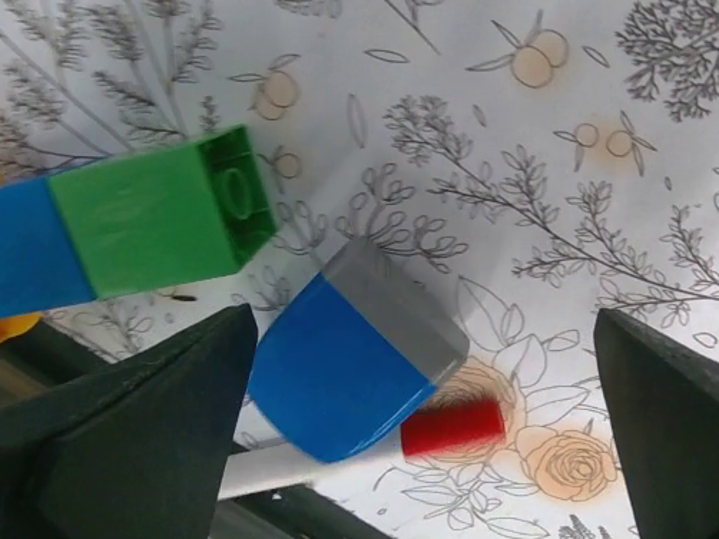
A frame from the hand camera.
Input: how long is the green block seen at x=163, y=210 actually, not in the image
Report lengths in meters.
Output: 0.047 meters
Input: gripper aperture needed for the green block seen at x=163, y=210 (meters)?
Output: 0.031 meters
